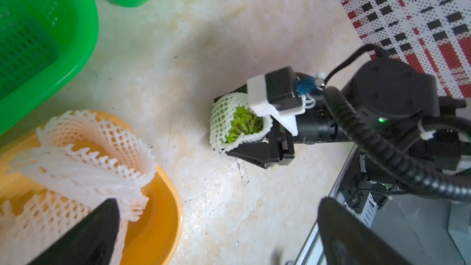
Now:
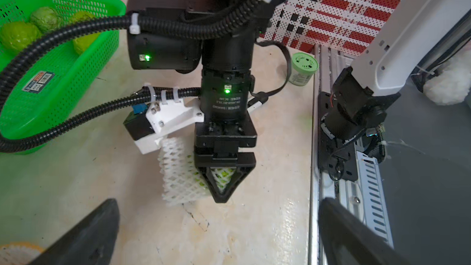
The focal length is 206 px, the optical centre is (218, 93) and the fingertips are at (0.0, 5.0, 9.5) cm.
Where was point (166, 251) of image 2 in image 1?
[211, 183]
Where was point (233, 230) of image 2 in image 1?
[263, 198]
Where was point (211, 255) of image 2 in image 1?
[241, 207]
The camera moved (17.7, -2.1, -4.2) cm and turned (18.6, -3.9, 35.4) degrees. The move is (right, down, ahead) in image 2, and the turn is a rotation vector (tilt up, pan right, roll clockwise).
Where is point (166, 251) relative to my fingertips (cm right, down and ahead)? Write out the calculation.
Match in image 1: (211, 183)
Lens distortion: small
Without the rotation = (211, 183) rotated by (-18.6, 3.9, -35.4) degrees = (314, 255)
Parallax in x = 314 - 166 = 148 px
Pixels from centre = 314 - 218 = 96 px
Depth = (focal length * move right - pixels from centre * move ahead) / parallax = (206 * 17.7 - 96 * (-4.2)) / 148 = (3646.2 - (-403.2)) / 148 = 4049.4 / 148 = 27.4 cm
Right of the camera ~ -6.9 cm
Down from the camera ~ 19.7 cm
From the fingertips = (right, down, depth) - fingertips = (-6.9, 19.7, 27.4) - (0.0, 5.0, 9.5) = (-6.9, 14.7, 17.9) cm
Between the fingers? no
